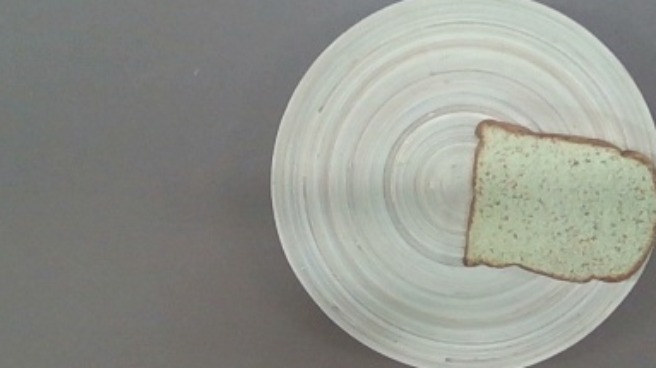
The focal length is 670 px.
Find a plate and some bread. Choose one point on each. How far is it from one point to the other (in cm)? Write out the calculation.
Plate: at (375, 144), depth ≈ 52.4 cm
Bread: at (566, 207), depth ≈ 49.8 cm
Offset in the image plane ≈ 15.3 cm
Depth offset = 52.4 − 49.8 = 2.6 cm
Total distance = √(offset in the image plane² + depth offset²) = √(15.3² + 2.6²) = 15.5 cm
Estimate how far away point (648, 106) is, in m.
0.52
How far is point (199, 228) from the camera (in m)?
0.56
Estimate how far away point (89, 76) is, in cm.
53.3
